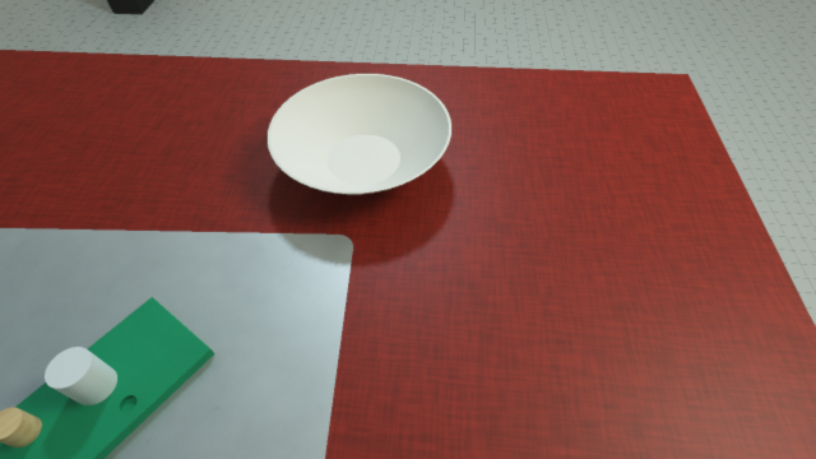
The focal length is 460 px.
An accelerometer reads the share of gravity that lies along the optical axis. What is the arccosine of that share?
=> Around 38°
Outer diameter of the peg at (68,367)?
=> Around 2.5 centimetres
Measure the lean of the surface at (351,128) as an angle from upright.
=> Around 53°
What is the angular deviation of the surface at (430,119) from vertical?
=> Around 47°
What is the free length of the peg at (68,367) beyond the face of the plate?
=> Around 3.0 centimetres
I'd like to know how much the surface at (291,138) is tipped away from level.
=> Around 42°
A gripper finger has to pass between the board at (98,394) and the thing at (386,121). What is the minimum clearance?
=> Around 13.1 centimetres
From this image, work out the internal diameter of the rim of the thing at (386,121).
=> Around 15.4 centimetres
